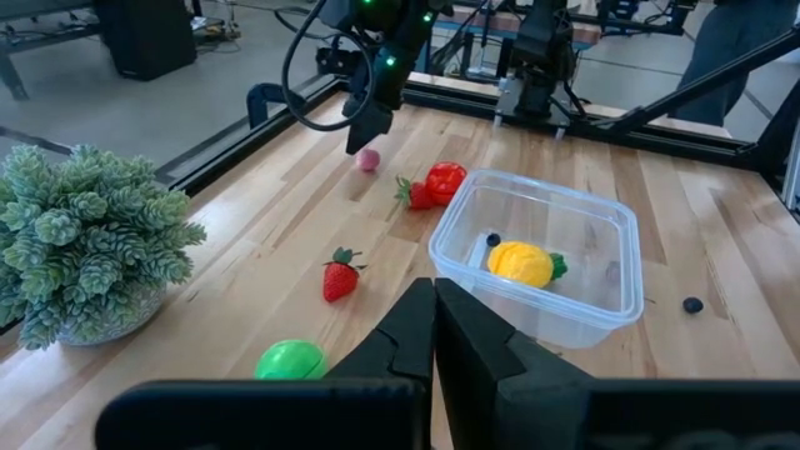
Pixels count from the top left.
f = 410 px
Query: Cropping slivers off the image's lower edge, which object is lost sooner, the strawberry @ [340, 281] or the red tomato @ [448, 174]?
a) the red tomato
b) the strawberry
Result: b
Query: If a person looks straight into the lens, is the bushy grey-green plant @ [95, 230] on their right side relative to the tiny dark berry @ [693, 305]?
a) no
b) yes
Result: b
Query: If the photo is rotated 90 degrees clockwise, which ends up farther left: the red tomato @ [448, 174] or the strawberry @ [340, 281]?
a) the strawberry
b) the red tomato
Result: a
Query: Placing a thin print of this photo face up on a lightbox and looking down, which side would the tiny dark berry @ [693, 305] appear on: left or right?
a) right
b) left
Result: a
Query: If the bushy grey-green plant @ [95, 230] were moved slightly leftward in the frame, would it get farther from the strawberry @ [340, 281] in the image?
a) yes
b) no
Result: a
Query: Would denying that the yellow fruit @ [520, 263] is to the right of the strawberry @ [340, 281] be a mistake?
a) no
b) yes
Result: b
